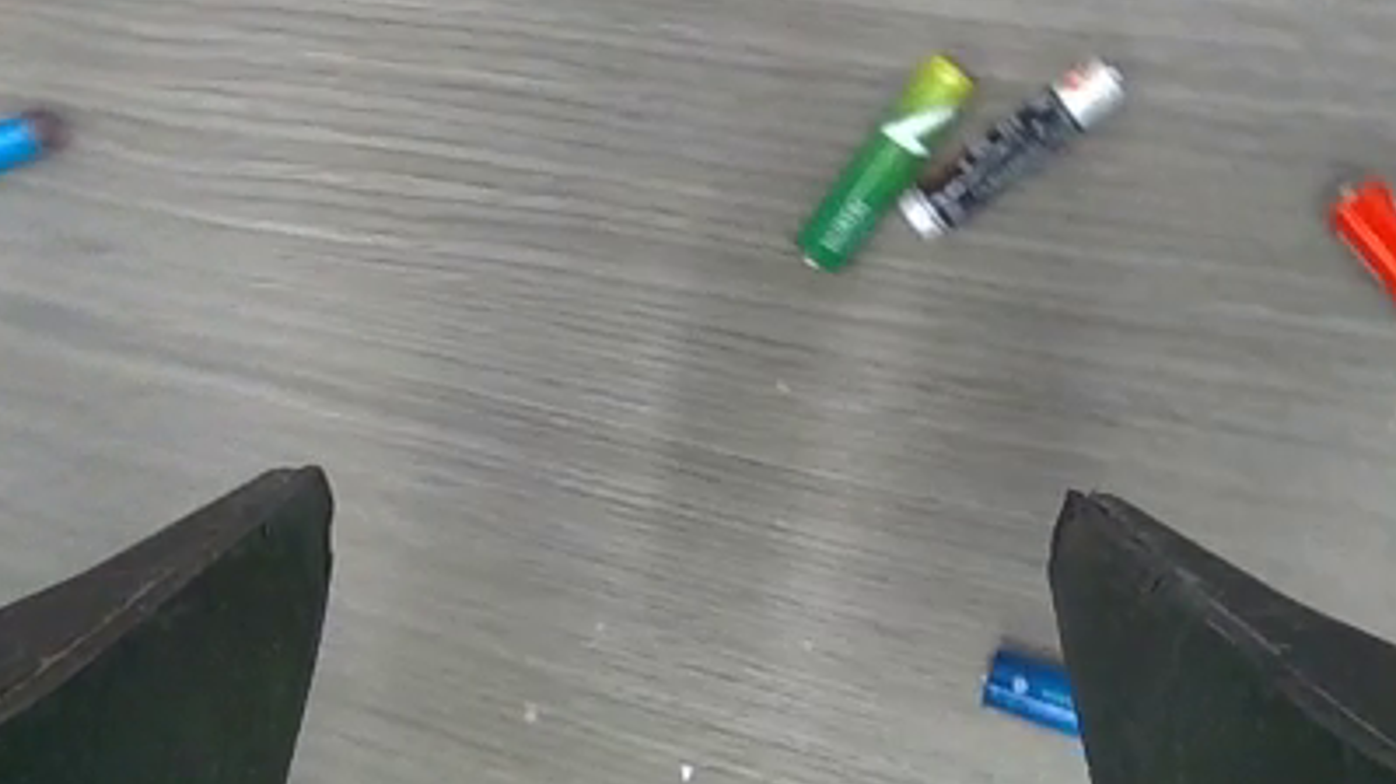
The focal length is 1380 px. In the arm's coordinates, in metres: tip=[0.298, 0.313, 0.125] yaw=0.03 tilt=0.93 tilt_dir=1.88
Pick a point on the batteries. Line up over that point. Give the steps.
Batteries: pixel (879, 159)
Where the gripper would land: (904, 458)
Error right in the image ≈ -0.002 m
Error up in the image ≈ 0.054 m
Image right, in the arm's axes = (cos(yaw), sin(yaw)) = (cos(0.03), sin(0.03)) = (1.000, 0.030)
Image up, in the arm's axes = (-sin(yaw), cos(yaw)) = (-0.030, 1.000)
Move = error right × image right + error up × image up = -0.002 × (1.000, 0.030) + 0.054 × (-0.030, 1.000) = (-0.004, 0.054) m
New position = tip + move = (0.298, 0.313) + (-0.004, 0.054) = (0.294, 0.367) m
Distance to move = √((-0.004)² + 0.054²) = 0.054 m
Lined up before moving (within 0.02 m)? 0.054 ≥ 0.02, so no
